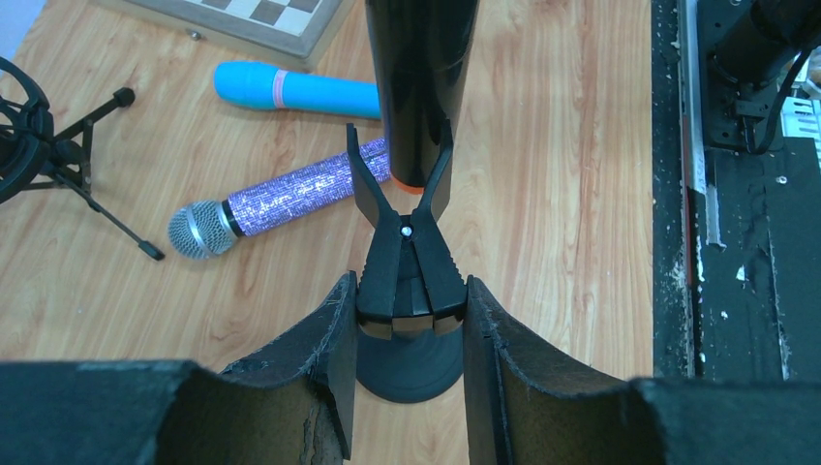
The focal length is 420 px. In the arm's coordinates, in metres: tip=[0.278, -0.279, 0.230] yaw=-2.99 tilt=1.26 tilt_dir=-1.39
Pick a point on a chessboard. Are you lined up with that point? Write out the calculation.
Chessboard: at (283, 31)
Spot straight below the gripper: (414, 285)
Gap right in the picture: about -0.157 m
Gap up in the picture: about 0.321 m
Picture right, in the arm's axes = (cos(yaw), sin(yaw)) = (cos(-2.99), sin(-2.99)) = (-0.989, -0.151)
Picture up, in the arm's axes = (-sin(yaw), cos(yaw)) = (0.151, -0.989)
Move = gap right * picture right + gap up * picture up = -0.157 * (-0.989, -0.151) + 0.321 * (0.151, -0.989) = (0.204, -0.294) m
New position = tip + move = (0.278, -0.279) + (0.204, -0.294) = (0.482, -0.573) m
Distance to move = sqrt(0.204^2 + (-0.294)^2) = 0.358 m
Lined up (within 0.02 m)? 0.358 >= 0.02, so no
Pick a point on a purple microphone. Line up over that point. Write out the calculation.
Purple microphone: at (209, 223)
Spot straight below the gripper: (414, 285)
Gap right in the picture: about -0.186 m
Gap up in the picture: about 0.095 m
Picture right, in the arm's axes = (cos(yaw), sin(yaw)) = (cos(-2.99), sin(-2.99)) = (-0.989, -0.151)
Picture up, in the arm's axes = (-sin(yaw), cos(yaw)) = (0.151, -0.989)
Move = gap right * picture right + gap up * picture up = -0.186 * (-0.989, -0.151) + 0.095 * (0.151, -0.989) = (0.198, -0.066) m
New position = tip + move = (0.278, -0.279) + (0.198, -0.066) = (0.476, -0.345) m
Distance to move = sqrt(0.198^2 + (-0.066)^2) = 0.209 m
Lined up already (within 0.02 m)? 0.209 >= 0.02, so no
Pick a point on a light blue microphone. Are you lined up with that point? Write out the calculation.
Light blue microphone: at (258, 86)
Spot straight below the gripper: (414, 285)
Gap right in the picture: about -0.169 m
Gap up in the picture: about 0.241 m
Picture right, in the arm's axes = (cos(yaw), sin(yaw)) = (cos(-2.99), sin(-2.99)) = (-0.989, -0.151)
Picture up, in the arm's axes = (-sin(yaw), cos(yaw)) = (0.151, -0.989)
Move = gap right * picture right + gap up * picture up = -0.169 * (-0.989, -0.151) + 0.241 * (0.151, -0.989) = (0.204, -0.213) m
New position = tip + move = (0.278, -0.279) + (0.204, -0.213) = (0.482, -0.492) m
Distance to move = sqrt(0.204^2 + (-0.213)^2) = 0.295 m
Lined up (within 0.02 m)? 0.295 >= 0.02, so no
